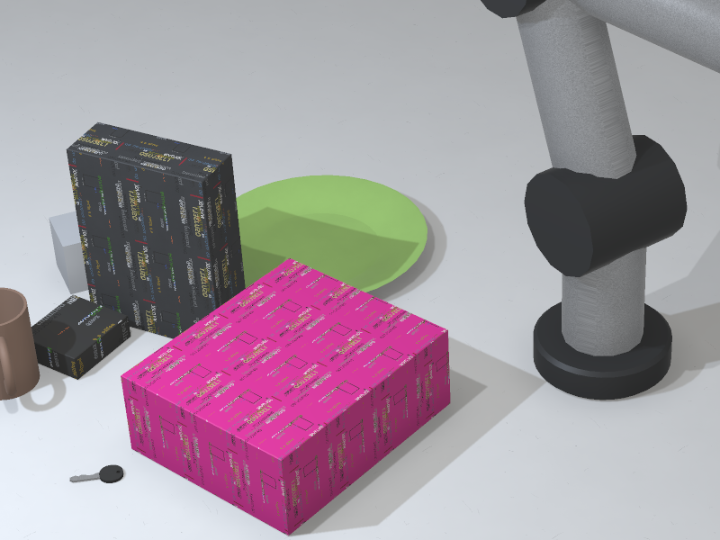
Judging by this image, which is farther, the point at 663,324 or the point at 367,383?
the point at 663,324

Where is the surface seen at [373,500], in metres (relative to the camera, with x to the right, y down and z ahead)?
(0.013, 0.216, 1.905)

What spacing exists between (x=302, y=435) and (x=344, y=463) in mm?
75

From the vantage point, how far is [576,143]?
1900 mm

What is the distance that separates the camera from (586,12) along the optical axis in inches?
73.41

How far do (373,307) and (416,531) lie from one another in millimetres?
244

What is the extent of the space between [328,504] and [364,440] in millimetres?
69

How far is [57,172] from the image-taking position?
2.407 m

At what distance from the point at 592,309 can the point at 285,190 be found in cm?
47.8

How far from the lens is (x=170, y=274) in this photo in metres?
2.074

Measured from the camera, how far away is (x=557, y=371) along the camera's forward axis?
2009 mm

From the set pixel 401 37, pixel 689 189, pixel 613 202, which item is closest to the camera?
pixel 613 202

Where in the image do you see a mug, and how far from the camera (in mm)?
[16,346], 2030 mm

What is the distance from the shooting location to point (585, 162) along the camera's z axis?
6.245 feet

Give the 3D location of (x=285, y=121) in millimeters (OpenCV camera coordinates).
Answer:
(-90, -181, 2476)

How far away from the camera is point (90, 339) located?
82.14 inches

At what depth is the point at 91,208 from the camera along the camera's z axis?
2.076 meters

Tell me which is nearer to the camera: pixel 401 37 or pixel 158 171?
pixel 158 171
